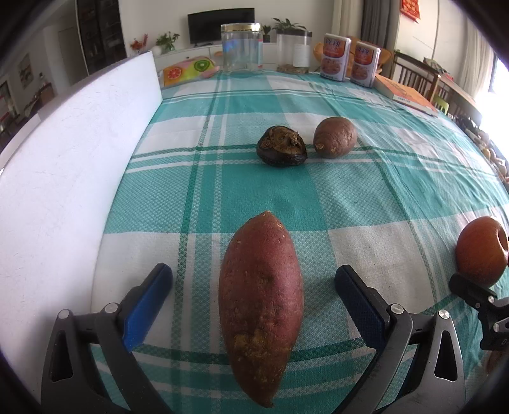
(1) If someone denied that the yam near (261, 315) is farther from the camera than the dark fruit near (282, 150), would they be wrong or right?
Solution: right
(2) Starting a slow downward pan at the top of the picture, which would a viewer see before the other: the yam near (261, 315) or the dark fruit near (282, 150)?
Solution: the dark fruit
